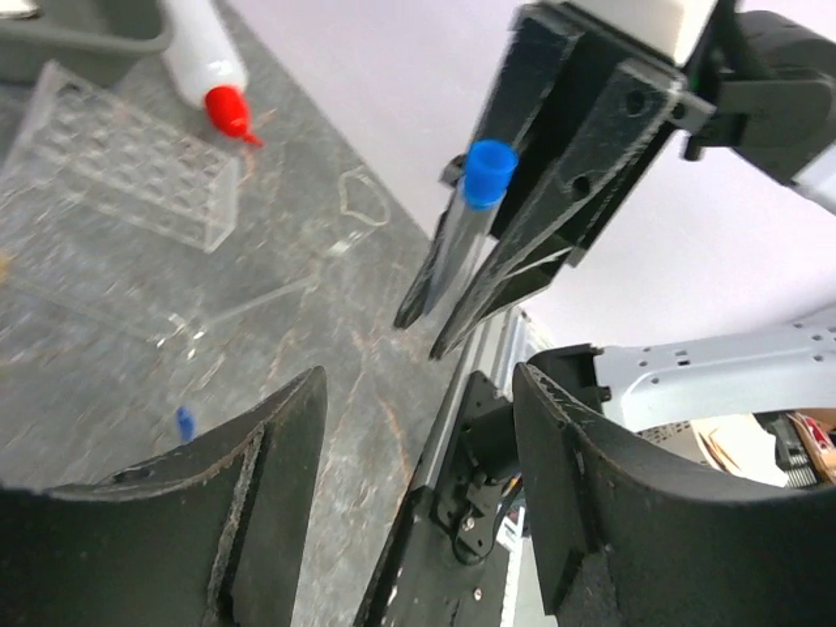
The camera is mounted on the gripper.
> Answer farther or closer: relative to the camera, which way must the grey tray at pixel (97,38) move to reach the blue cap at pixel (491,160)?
Closer.
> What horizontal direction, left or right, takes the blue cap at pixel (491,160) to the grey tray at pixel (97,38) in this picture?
Left.
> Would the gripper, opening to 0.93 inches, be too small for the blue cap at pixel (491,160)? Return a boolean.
False
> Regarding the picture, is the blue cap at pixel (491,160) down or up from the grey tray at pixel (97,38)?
Down.
